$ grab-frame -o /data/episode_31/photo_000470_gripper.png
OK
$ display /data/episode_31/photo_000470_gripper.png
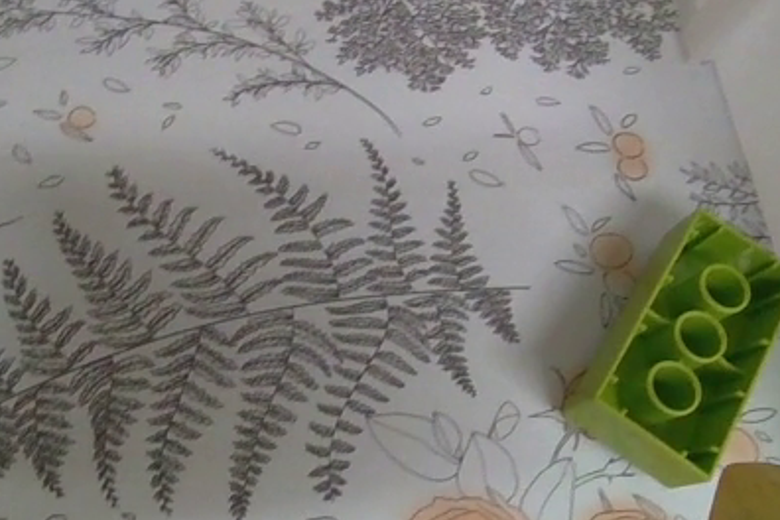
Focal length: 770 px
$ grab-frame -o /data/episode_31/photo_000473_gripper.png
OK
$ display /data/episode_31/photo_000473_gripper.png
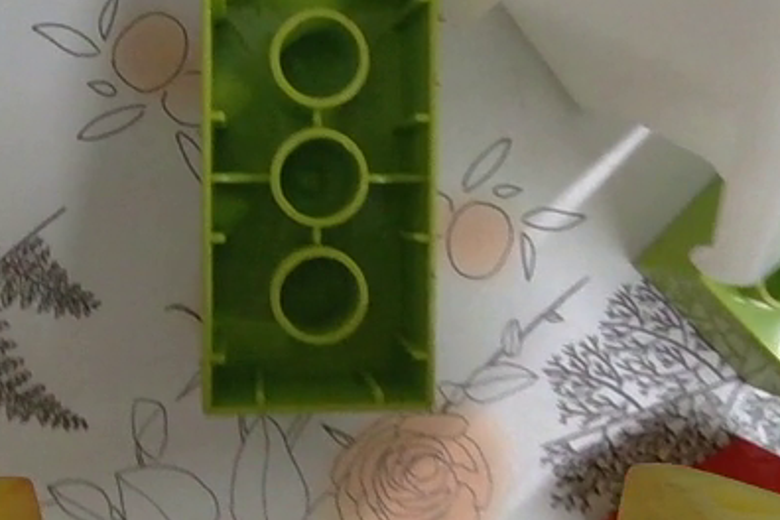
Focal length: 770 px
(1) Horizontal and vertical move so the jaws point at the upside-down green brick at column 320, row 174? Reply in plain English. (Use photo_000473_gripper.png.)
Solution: 0.001 meters left and 0.029 meters up, roughly.
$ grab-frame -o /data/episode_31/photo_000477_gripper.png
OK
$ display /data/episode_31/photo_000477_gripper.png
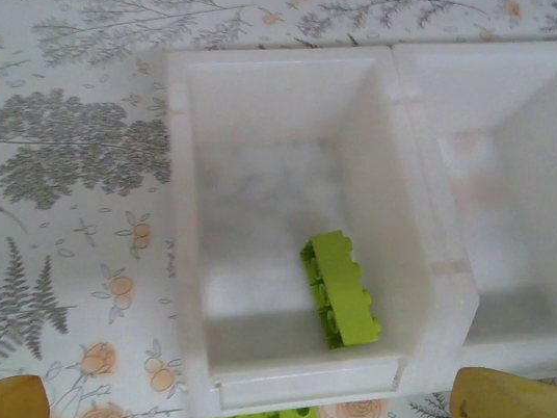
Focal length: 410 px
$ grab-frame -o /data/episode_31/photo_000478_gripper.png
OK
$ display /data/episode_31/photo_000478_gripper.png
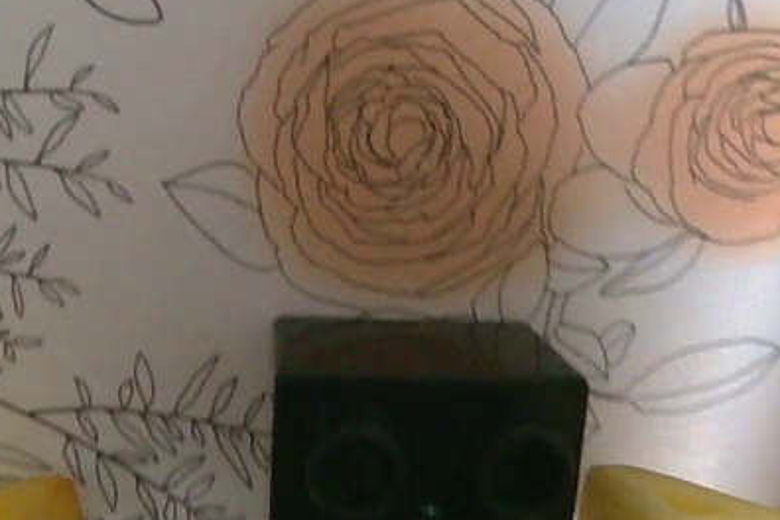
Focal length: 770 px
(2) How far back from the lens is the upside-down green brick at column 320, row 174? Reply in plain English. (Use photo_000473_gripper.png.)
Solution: 0.114 meters from the camera.
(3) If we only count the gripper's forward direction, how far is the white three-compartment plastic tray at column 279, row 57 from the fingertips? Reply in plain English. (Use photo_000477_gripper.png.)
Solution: I'd say 0.161 meters.
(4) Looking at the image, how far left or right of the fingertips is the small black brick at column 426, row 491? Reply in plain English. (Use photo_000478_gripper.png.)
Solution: About 0.009 meters right.
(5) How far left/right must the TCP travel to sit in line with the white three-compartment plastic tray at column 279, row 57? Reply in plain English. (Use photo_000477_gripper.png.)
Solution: About 0.018 meters right, I think.
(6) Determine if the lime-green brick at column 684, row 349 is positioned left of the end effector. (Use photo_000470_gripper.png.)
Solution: No.
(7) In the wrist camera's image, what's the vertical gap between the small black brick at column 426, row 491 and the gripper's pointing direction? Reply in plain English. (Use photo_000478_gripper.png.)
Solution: Should be 0.016 meters up.
